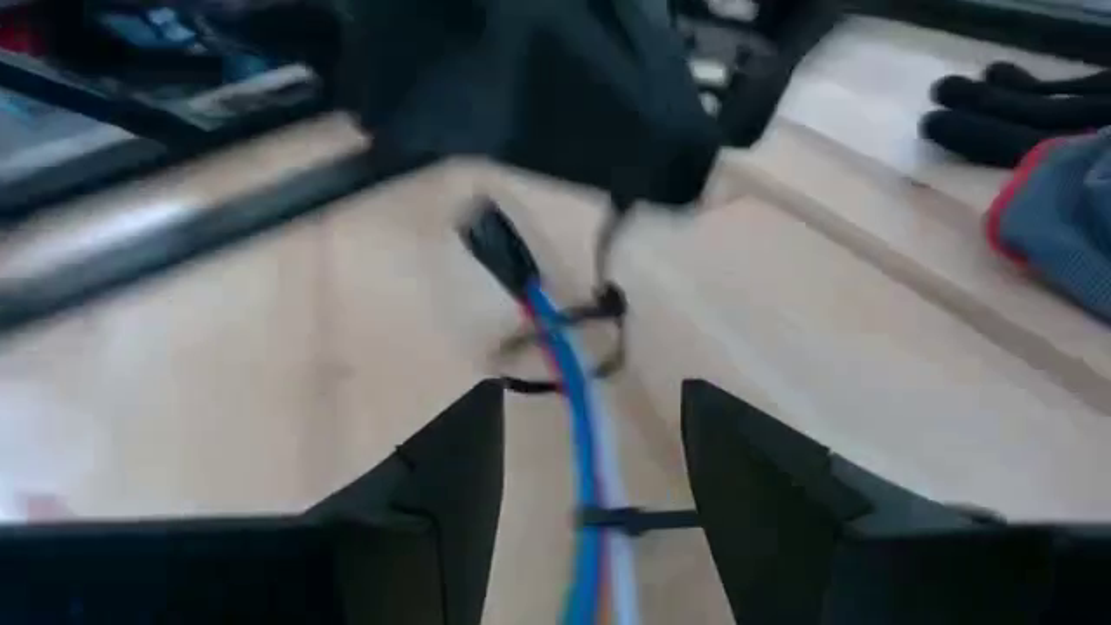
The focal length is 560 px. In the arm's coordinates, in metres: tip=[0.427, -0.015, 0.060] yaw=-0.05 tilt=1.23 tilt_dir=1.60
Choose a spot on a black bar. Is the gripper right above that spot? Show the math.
Black bar: pixel (40, 296)
Spot straight below the gripper: (648, 568)
Offset right in the picture ≈ -0.327 m
Offset up in the picture ≈ 0.180 m
Picture right, in the arm's axes = (cos(yaw), sin(yaw)) = (cos(-0.05), sin(-0.05)) = (0.999, -0.050)
Picture up, in the arm's axes = (-sin(yaw), cos(yaw)) = (0.050, 0.999)
Move = offset right × picture right + offset up × picture up = -0.327 × (0.999, -0.050) + 0.180 × (0.050, 0.999) = (-0.318, 0.196) m
Goal = tip + move = (0.427, -0.015) + (-0.318, 0.196) = (0.109, 0.181) m
Distance to move = √((-0.318)² + 0.196²) = 0.374 m
Lined up (within 0.02 m)? 0.374 ≥ 0.02, so no
